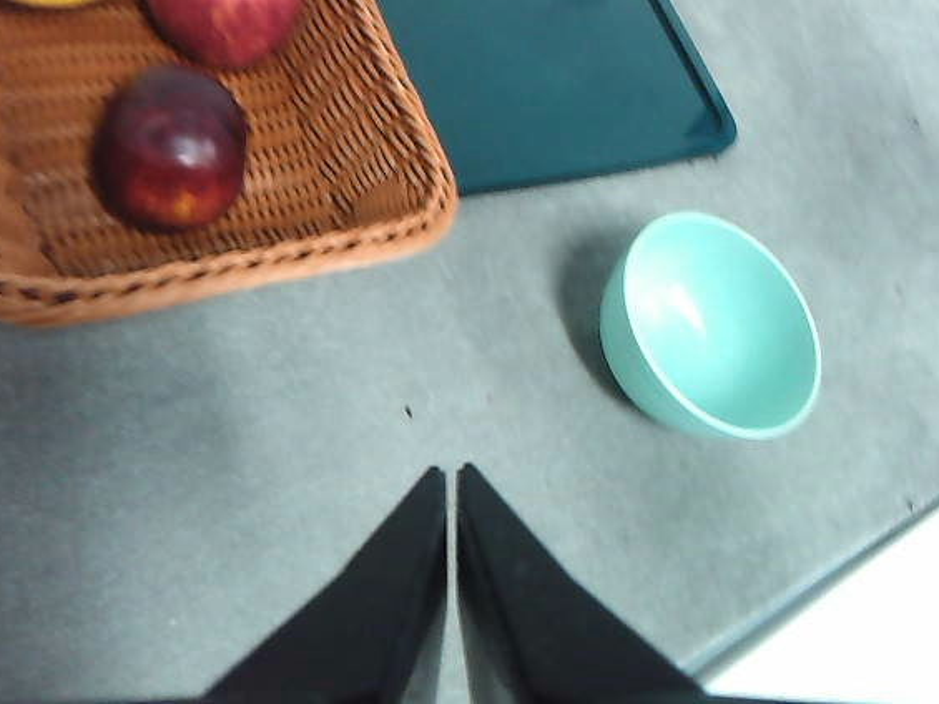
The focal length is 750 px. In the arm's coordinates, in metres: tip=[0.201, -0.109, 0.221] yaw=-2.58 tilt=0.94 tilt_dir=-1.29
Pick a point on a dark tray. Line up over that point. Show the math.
Dark tray: at (549, 65)
Going straight down, the gripper lands at: (266, 637)
Offset right in the image ≈ 0.135 m
Offset up in the image ≈ 0.338 m
Image right, in the arm's axes = (cos(yaw), sin(yaw)) = (cos(-2.58), sin(-2.58)) = (-0.846, -0.533)
Image up, in the arm's axes = (-sin(yaw), cos(yaw)) = (0.533, -0.846)
Move = offset right × image right + offset up × image up = 0.135 × (-0.846, -0.533) + 0.338 × (0.533, -0.846) = (0.066, -0.358) m
Target = tip + move = (0.201, -0.109) + (0.066, -0.358) = (0.267, -0.467) m
Distance to move = √(0.066² + (-0.358)²) = 0.364 m
Lined up to begin with (within 0.02 m)? 0.364 ≥ 0.02, so no
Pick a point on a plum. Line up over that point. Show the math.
Plum: at (168, 148)
Going straight down, the gripper lands at: (266, 637)
Offset right in the image ≈ -0.066 m
Offset up in the image ≈ 0.156 m
Image right, in the arm's axes = (cos(yaw), sin(yaw)) = (cos(-2.58), sin(-2.58)) = (-0.846, -0.533)
Image up, in the arm's axes = (-sin(yaw), cos(yaw)) = (0.533, -0.846)
Move = offset right × image right + offset up × image up = -0.066 × (-0.846, -0.533) + 0.156 × (0.533, -0.846) = (0.139, -0.097) m
Target = tip + move = (0.201, -0.109) + (0.139, -0.097) = (0.340, -0.206) m
Distance to move = √(0.139² + (-0.097)²) = 0.169 m
Lined up to begin with (within 0.02 m)? 0.169 ≥ 0.02, so no
